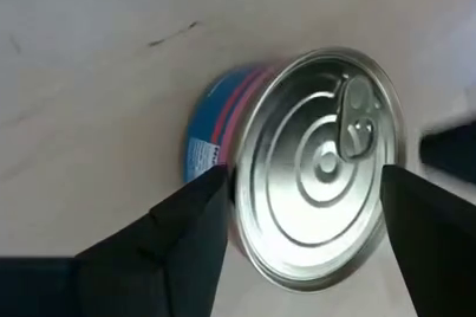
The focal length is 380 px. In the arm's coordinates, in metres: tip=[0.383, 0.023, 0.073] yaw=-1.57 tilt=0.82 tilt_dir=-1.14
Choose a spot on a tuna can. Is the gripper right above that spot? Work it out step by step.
Tuna can: at (317, 182)
Going straight down, the gripper lands at: (267, 176)
Offset right in the image ≈ 0.021 m
Offset up in the image ≈ -0.004 m
Image right, in the arm's axes = (cos(yaw), sin(yaw)) = (cos(-1.57), sin(-1.57)) = (0.001, -1.000)
Image up, in the arm's axes = (-sin(yaw), cos(yaw)) = (1.000, 0.001)
Move = offset right × image right + offset up × image up = 0.021 × (0.001, -1.000) + (-0.004) × (1.000, 0.001) = (-0.004, -0.021) m
Target = tip + move = (0.383, 0.023) + (-0.004, -0.021) = (0.379, 0.002) m
Length of the move = √((-0.004)² + (-0.021)²) = 0.021 m
Lined up (within 0.02 m)? 0.021 ≥ 0.02, so no
